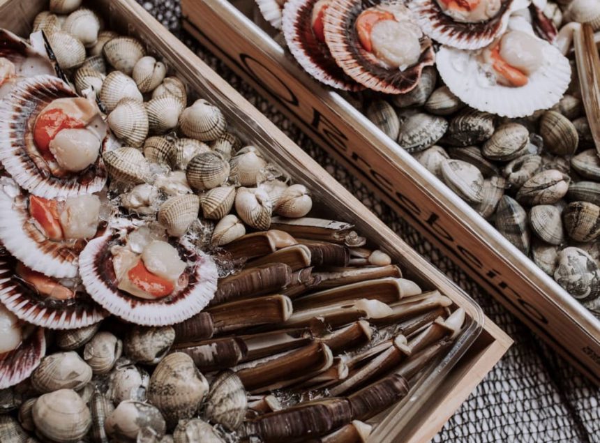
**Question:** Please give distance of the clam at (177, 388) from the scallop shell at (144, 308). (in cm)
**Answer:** 4.1

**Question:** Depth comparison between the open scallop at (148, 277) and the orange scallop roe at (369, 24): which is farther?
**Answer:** orange scallop roe

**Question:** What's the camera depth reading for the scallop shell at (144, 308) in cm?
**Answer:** 39.2

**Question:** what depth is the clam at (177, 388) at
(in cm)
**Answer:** 37.7

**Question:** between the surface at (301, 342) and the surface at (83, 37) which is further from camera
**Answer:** surface at (83, 37)

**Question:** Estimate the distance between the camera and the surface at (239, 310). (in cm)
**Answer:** 40.9

